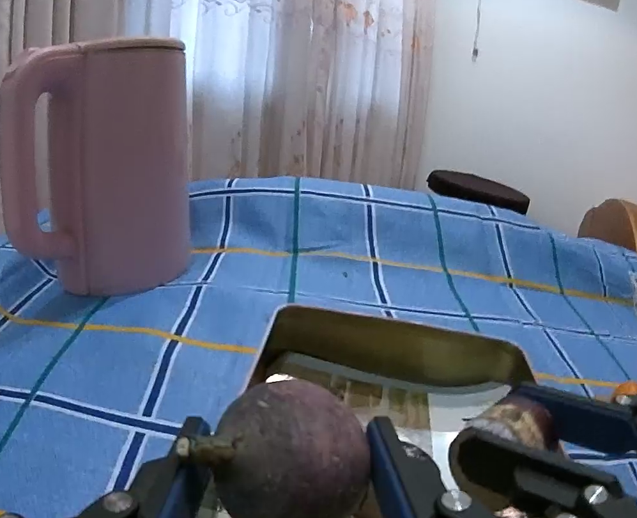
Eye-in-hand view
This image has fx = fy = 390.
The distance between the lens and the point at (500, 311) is 34 cm.
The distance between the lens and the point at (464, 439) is 11 cm.
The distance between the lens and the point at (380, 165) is 214 cm.
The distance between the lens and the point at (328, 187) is 44 cm.
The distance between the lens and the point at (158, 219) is 31 cm.
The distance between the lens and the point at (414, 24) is 201 cm.
